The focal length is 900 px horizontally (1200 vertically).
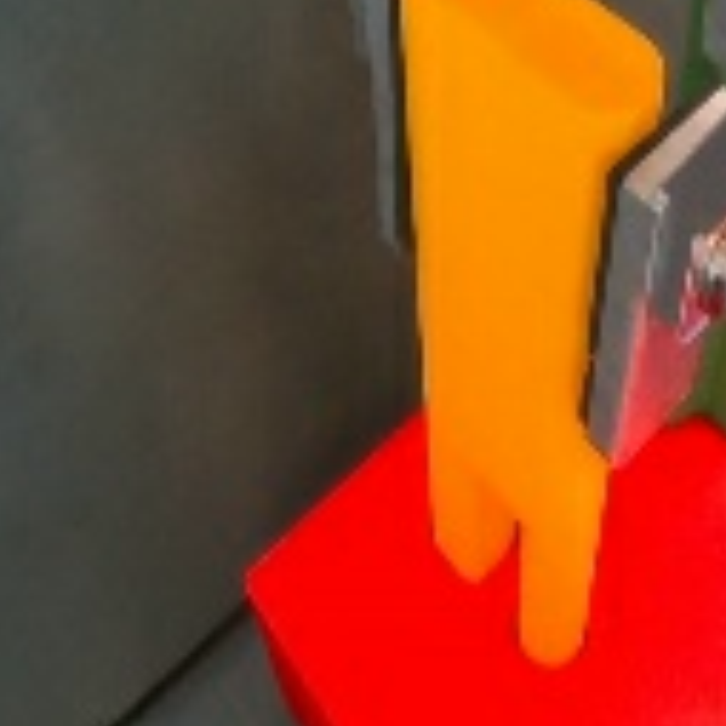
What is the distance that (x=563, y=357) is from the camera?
131 mm

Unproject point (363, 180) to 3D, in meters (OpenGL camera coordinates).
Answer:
(0.001, 0.040, -0.270)

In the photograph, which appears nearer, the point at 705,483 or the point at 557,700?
the point at 557,700

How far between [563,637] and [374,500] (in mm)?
55

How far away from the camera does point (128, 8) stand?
246mm

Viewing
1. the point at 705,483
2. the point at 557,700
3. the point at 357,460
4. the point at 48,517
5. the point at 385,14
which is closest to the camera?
the point at 385,14

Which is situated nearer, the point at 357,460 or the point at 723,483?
the point at 723,483

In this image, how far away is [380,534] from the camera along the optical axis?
0.690 ft

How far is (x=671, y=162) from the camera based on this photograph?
0.105 metres

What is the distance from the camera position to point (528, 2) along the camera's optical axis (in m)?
0.120

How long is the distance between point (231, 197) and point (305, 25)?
43 mm

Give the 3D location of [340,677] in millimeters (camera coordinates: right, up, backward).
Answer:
(-5, -52, -195)

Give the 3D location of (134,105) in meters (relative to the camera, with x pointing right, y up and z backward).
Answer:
(-0.059, 0.050, -0.247)

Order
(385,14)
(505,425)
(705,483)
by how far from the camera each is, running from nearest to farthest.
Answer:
1. (385,14)
2. (505,425)
3. (705,483)

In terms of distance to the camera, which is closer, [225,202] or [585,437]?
[585,437]

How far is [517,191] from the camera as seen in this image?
124 mm

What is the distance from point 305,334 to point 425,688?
0.324 feet

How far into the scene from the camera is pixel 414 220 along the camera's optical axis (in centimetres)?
15.2

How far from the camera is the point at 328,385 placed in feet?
0.874

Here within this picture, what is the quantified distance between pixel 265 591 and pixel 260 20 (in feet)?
0.400

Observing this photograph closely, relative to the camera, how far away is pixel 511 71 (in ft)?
0.381
